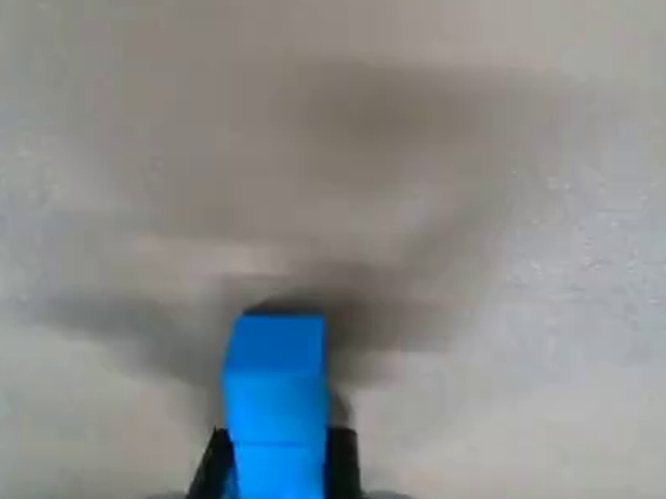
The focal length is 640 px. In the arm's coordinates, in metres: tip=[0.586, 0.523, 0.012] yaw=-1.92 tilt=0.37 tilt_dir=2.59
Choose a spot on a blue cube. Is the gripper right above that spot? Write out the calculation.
Blue cube: pixel (277, 386)
Going straight down, the gripper lands at: (288, 456)
Gap right in the image ≈ 0.001 m
Gap up in the image ≈ 0.040 m
Image right, in the arm's axes = (cos(yaw), sin(yaw)) = (cos(-1.92), sin(-1.92)) = (-0.342, -0.940)
Image up, in the arm's axes = (-sin(yaw), cos(yaw)) = (0.940, -0.342)
Move = gap right × image right + gap up × image up = 0.001 × (-0.342, -0.940) + 0.040 × (0.940, -0.342) = (0.037, -0.015) m
Target = tip + move = (0.586, 0.523) + (0.037, -0.015) = (0.623, 0.508) m
Distance to move = √(0.037² + (-0.015)²) = 0.040 m
Lined up (within 0.02 m)? 0.040 ≥ 0.02, so no
